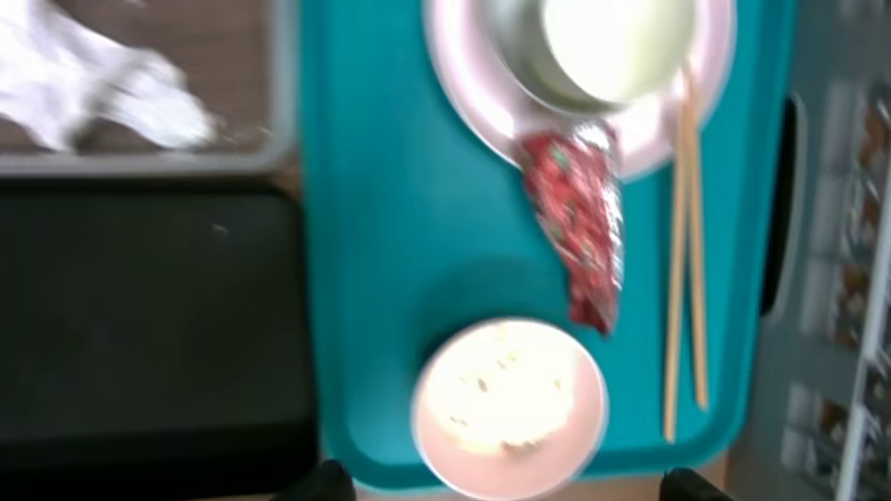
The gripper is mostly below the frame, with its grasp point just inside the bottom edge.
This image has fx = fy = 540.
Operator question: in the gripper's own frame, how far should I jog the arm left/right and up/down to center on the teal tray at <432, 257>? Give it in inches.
1.9 in to the left, then 2.2 in down
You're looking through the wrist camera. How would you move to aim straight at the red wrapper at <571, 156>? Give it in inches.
1.4 in to the right, then 0.4 in up
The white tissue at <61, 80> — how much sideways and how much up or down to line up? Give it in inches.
8.5 in to the left, then 2.1 in up
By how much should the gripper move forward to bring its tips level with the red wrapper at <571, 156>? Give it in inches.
9.5 in
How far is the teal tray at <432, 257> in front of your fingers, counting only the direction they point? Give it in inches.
9.9 in
